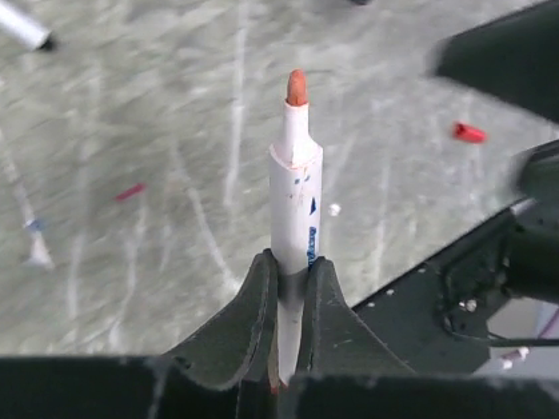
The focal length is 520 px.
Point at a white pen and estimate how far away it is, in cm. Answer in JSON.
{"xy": [295, 154], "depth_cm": 11.7}
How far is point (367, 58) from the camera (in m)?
0.359
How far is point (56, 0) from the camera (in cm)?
23.4
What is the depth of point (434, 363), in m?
0.432
